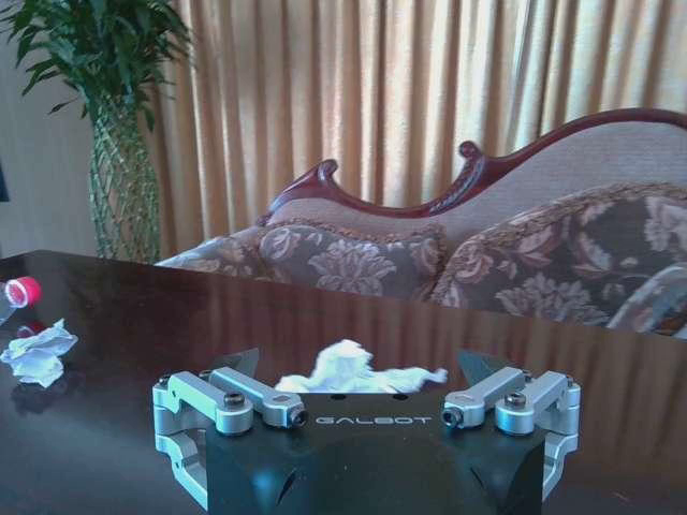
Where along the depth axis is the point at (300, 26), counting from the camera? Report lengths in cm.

Roughly 214 cm

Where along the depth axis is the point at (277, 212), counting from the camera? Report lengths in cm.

Roughly 182 cm

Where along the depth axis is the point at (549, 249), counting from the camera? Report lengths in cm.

Roughly 126 cm

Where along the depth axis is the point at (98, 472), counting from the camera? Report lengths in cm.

Roughly 26 cm

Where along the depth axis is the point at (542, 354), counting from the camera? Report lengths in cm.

Roughly 39 cm

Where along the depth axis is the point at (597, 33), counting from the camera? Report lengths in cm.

Roughly 175 cm

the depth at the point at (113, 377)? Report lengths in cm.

Roughly 36 cm

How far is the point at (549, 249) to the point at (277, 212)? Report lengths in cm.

Roughly 107 cm

